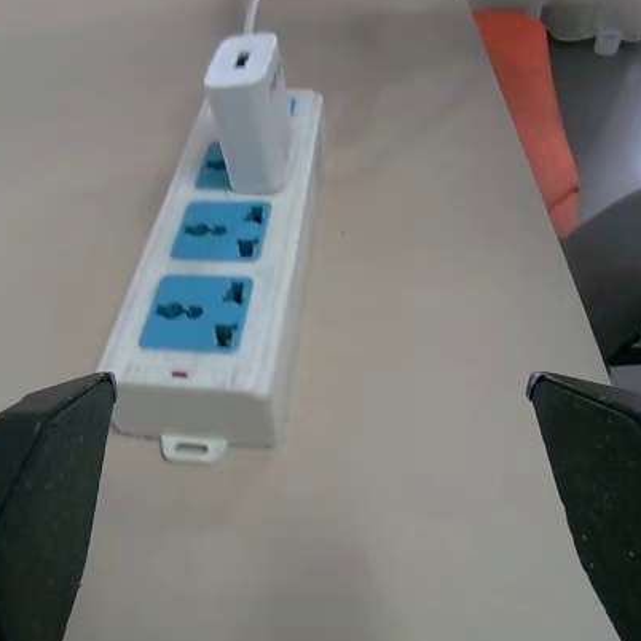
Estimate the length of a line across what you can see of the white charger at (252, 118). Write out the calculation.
Physical span ≈ 5.8 cm
Endpoints: (236, 36), (267, 193)
Span in pixels = √((267 - 236)² + (193 - 36)²) = 160 px
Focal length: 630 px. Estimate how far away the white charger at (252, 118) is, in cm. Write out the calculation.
Distance from the camera = focal length · physical span / span in pixels = 630 · 5.8 / 160 = 22.8 cm
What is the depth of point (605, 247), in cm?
42.8
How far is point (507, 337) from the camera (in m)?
0.23
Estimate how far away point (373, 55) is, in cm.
36.0
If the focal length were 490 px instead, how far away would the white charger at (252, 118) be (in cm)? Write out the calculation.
Distance from the camera = focal length · physical span / span in pixels = 490 · 5.8 / 160 = 17.8 cm
